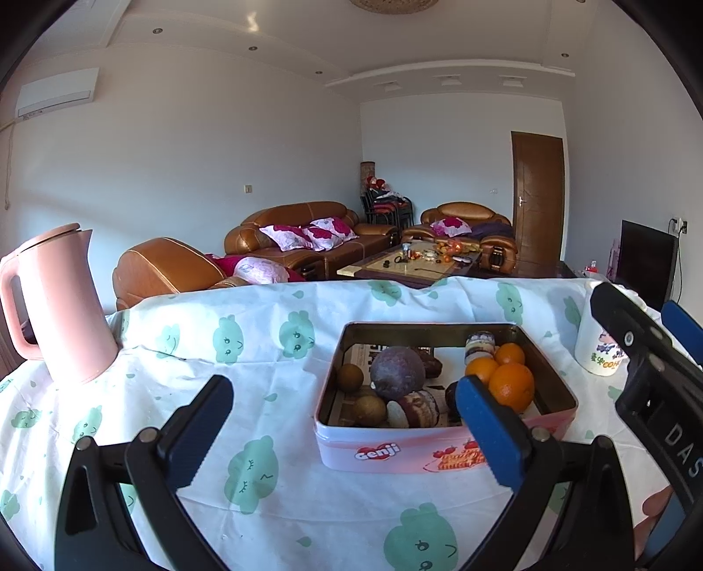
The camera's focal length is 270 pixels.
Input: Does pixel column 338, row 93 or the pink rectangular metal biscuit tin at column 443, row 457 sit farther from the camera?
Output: It would be pixel column 338, row 93.
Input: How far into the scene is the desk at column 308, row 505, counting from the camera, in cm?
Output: Its depth is about 14.0 centimetres.
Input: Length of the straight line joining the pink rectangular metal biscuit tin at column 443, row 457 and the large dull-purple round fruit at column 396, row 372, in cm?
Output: My estimate is 7.9 centimetres.
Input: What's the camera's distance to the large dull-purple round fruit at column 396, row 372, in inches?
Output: Looks like 8.2 inches.
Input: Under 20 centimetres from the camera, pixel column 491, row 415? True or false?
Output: True
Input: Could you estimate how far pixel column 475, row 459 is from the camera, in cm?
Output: Close to 15.0 centimetres.
